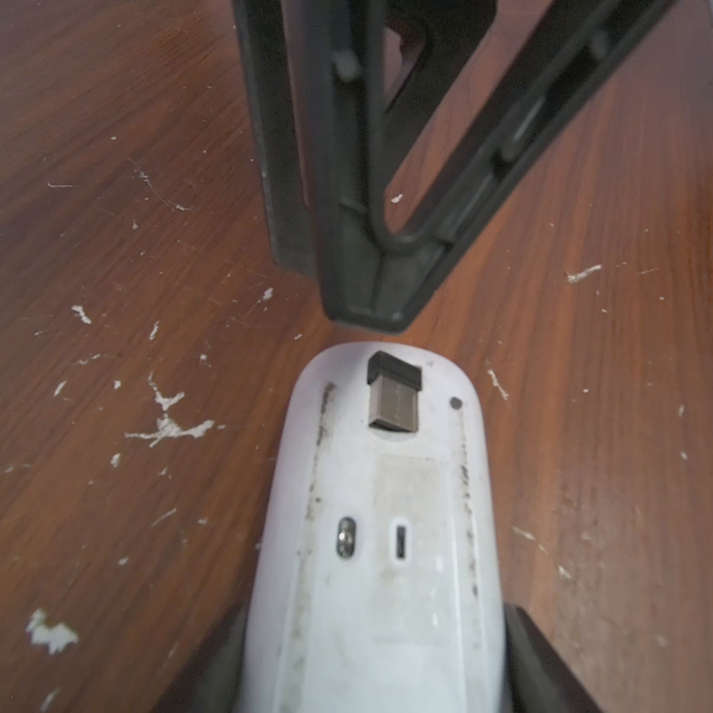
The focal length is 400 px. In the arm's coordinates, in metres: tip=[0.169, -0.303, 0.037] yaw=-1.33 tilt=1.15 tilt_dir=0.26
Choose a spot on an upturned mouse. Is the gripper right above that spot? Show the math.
Upturned mouse: at (379, 555)
Where the gripper would land: (375, 609)
Error right in the picture ≈ 0.002 m
Error up in the picture ≈ 0.008 m
Picture right, in the arm's axes = (cos(yaw), sin(yaw)) = (cos(-1.33), sin(-1.33)) = (0.238, -0.971)
Picture up, in the arm's axes = (-sin(yaw), cos(yaw)) = (0.971, 0.238)
Move = error right × picture right + error up × picture up = 0.002 × (0.238, -0.971) + 0.008 × (0.971, 0.238) = (0.008, 0.000) m
New position = tip + move = (0.169, -0.303) + (0.008, 0.000) = (0.177, -0.303) m
Distance to move = √(0.008² + 0.000²) = 0.008 m
Lined up (within 0.02 m)? 0.008 < 0.02, so yes
